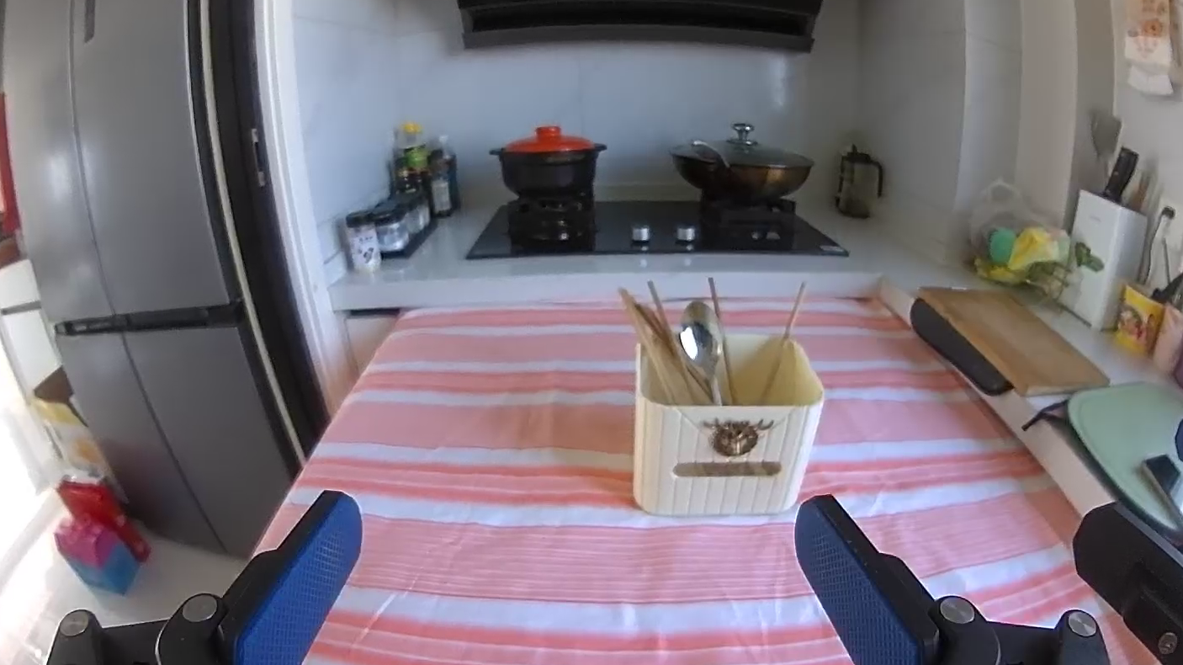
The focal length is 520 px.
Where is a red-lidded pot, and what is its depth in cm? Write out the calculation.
Position in the image: (544, 166)
Edge pixels: (501, 162), (596, 162)
Size in pixels = 596 - 501 = 95 px
Real size ≈ 19.6 cm
Distance from the camera = focal length * real size / size in pixels = 520 * 19.6 / 95 = 107.3 cm
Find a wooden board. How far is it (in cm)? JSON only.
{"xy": [1002, 337], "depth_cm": 56.0}
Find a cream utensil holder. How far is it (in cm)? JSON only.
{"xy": [731, 459], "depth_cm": 41.3}
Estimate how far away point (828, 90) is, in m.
1.169
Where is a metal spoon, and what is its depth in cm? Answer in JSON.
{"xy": [698, 329], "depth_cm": 48.1}
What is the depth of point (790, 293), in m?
0.849
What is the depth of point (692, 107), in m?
1.223
